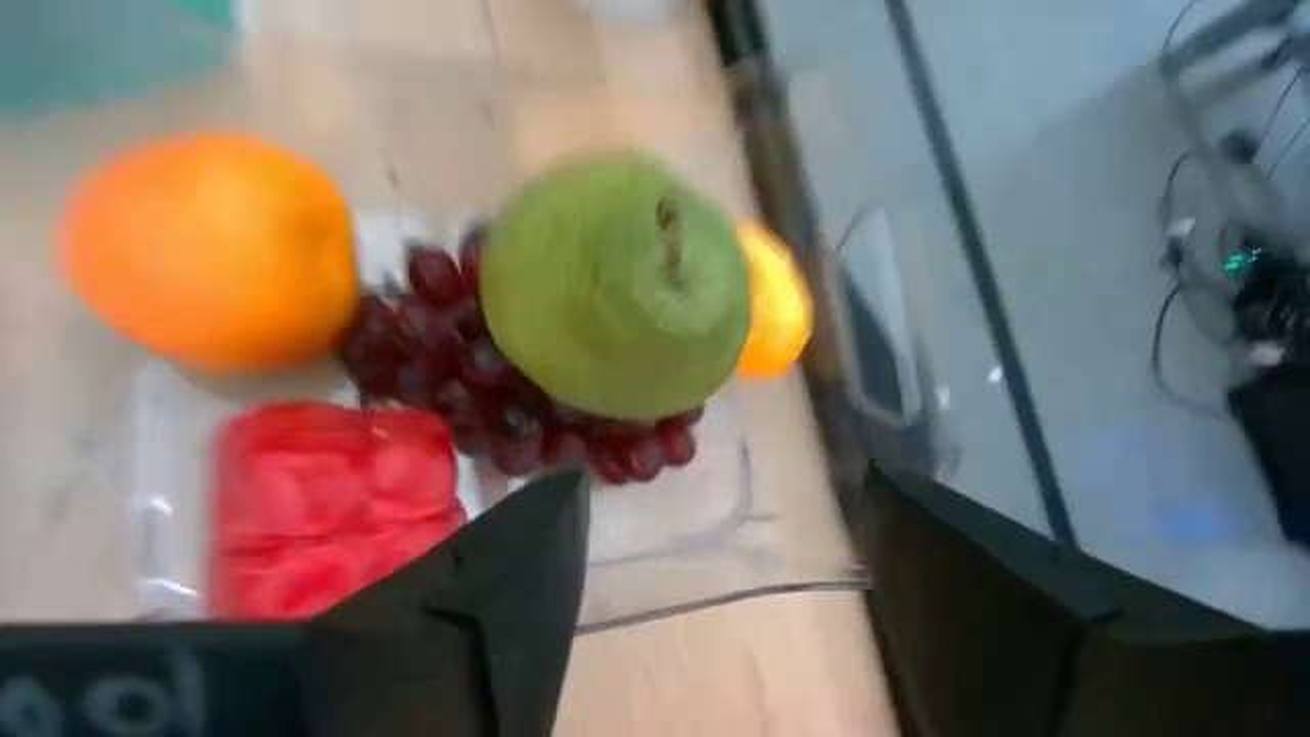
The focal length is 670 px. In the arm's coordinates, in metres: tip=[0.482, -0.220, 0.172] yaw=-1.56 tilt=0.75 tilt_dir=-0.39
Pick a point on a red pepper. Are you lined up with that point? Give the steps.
Red pepper: at (328, 502)
Where the gripper would land if lowered vertically: (539, 545)
Error right in the image: about -0.067 m
Error up in the image: about 0.003 m
Image right, in the arm's axes = (cos(yaw), sin(yaw)) = (cos(-1.56), sin(-1.56)) = (0.011, -1.000)
Image up, in the arm's axes = (-sin(yaw), cos(yaw)) = (1.000, 0.011)
Move = error right * image right + error up * image up = -0.067 * (0.011, -1.000) + 0.003 * (1.000, 0.011) = (0.002, 0.067) m
New position = tip + move = (0.482, -0.220) + (0.002, 0.067) = (0.484, -0.153) m
Length of the move = sqrt(0.002^2 + 0.067^2) = 0.067 m
Lined up (within 0.02 m)? 0.067 >= 0.02, so no
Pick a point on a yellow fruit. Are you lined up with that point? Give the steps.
Yellow fruit: at (774, 304)
Where the gripper would land if lowered vertically: (539, 545)
Error right in the image: about 0.062 m
Error up in the image: about 0.077 m
Image right, in the arm's axes = (cos(yaw), sin(yaw)) = (cos(-1.56), sin(-1.56)) = (0.011, -1.000)
Image up, in the arm's axes = (-sin(yaw), cos(yaw)) = (1.000, 0.011)
Move = error right * image right + error up * image up = 0.062 * (0.011, -1.000) + 0.077 * (1.000, 0.011) = (0.078, -0.061) m
New position = tip + move = (0.482, -0.220) + (0.078, -0.061) = (0.560, -0.281) m
Length of the move = sqrt(0.078^2 + (-0.061)^2) = 0.099 m
Lined up (within 0.02 m)? 0.099 >= 0.02, so no
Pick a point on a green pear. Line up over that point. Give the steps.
Green pear: at (613, 287)
Where the gripper would land if lowered vertically: (539, 545)
Error right in the image: about -0.009 m (measured in the arm's xy plane; from this camera angle, the point appears right of the landing spot)
Error up in the image: about 0.050 m
Image right, in the arm's axes = (cos(yaw), sin(yaw)) = (cos(-1.56), sin(-1.56)) = (0.011, -1.000)
Image up, in the arm's axes = (-sin(yaw), cos(yaw)) = (1.000, 0.011)
Move = error right * image right + error up * image up = -0.009 * (0.011, -1.000) + 0.050 * (1.000, 0.011) = (0.050, 0.010) m
New position = tip + move = (0.482, -0.220) + (0.050, 0.010) = (0.532, -0.210) m
Length of the move = sqrt(0.050^2 + 0.010^2) = 0.051 m
Lined up before moving (within 0.02 m)? 0.051 >= 0.02, so no
